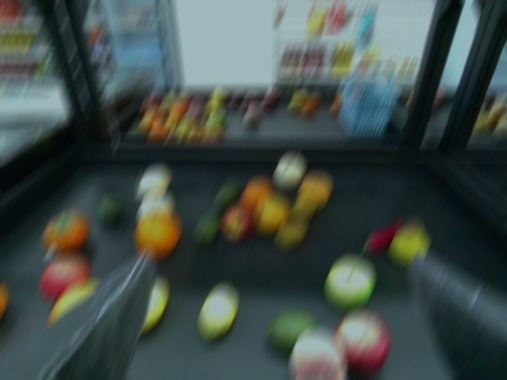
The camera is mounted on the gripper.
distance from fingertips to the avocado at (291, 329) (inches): 18
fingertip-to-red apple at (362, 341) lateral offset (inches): right: 6
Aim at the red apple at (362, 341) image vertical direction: down
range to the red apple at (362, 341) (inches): 18
